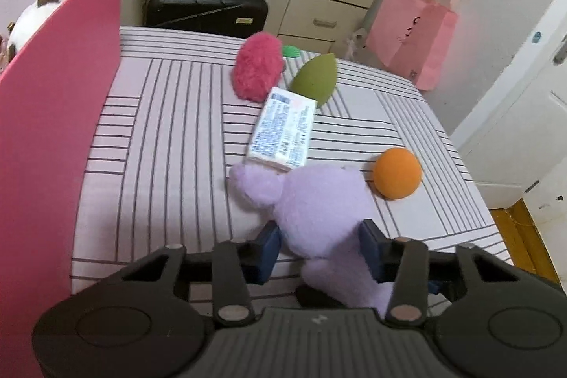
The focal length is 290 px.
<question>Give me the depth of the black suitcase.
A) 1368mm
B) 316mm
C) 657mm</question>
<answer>C</answer>
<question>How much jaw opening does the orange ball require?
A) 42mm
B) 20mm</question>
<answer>A</answer>
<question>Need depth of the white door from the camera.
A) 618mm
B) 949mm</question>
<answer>A</answer>
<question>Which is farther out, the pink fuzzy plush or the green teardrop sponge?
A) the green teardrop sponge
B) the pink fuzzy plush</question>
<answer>A</answer>
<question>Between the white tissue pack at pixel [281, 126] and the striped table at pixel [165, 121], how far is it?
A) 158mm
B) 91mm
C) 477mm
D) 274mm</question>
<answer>B</answer>
